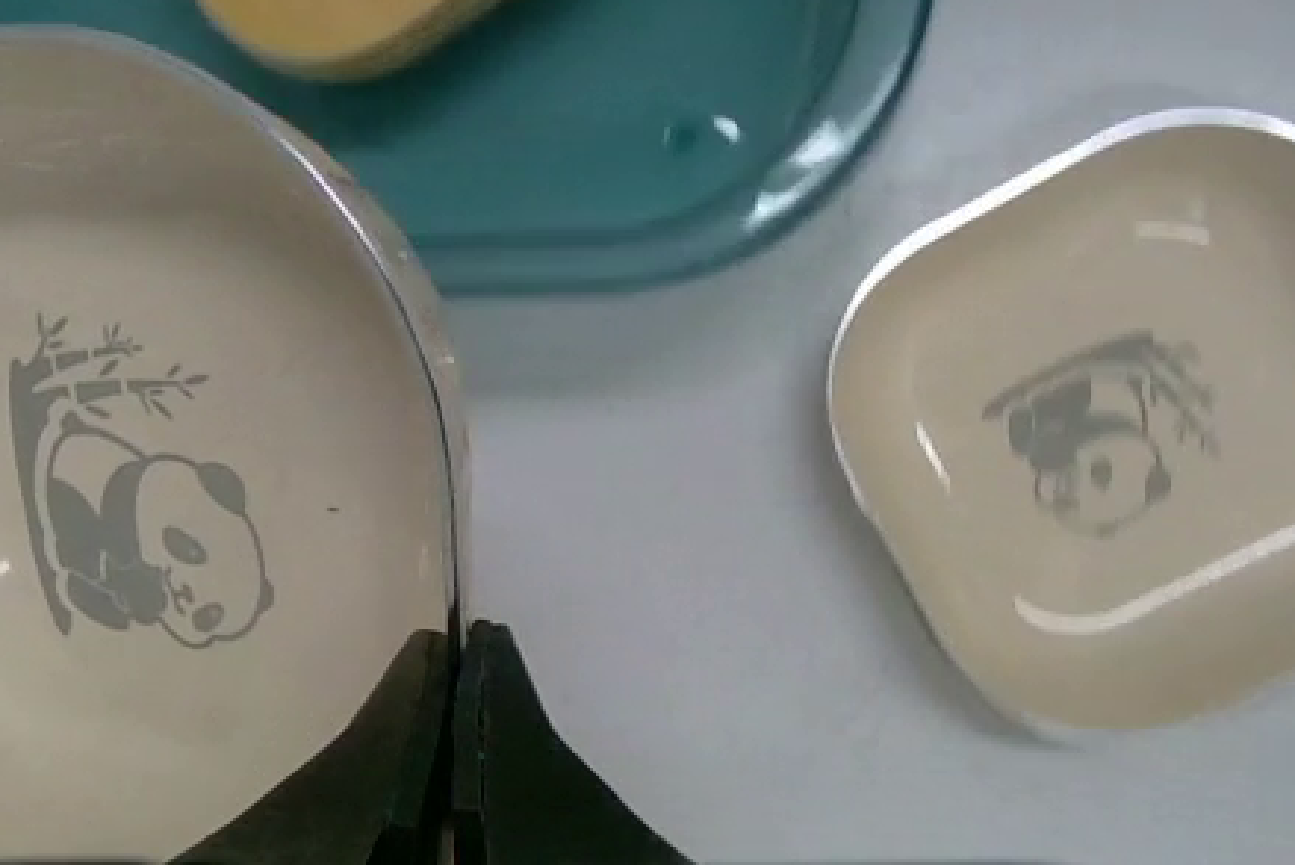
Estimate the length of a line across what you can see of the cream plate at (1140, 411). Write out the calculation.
Physical size ≈ 15.3 cm
Opposite edges: (1036, 171), (1285, 670)
Size in the image = sqrt((1285 - 1036)^2 + (670 - 171)^2) = 558 px
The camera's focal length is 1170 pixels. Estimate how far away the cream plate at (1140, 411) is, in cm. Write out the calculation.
Distance from the camera = focal length * physical size / size in the image = 1170 * 15.3 / 558 = 32.1 cm
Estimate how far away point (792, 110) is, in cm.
34.6
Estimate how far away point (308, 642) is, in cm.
18.0
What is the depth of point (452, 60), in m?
0.372
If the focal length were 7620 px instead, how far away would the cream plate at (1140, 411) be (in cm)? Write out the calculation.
Distance from the camera = focal length * physical size / size in the image = 7620 * 15.3 / 558 = 208.9 cm
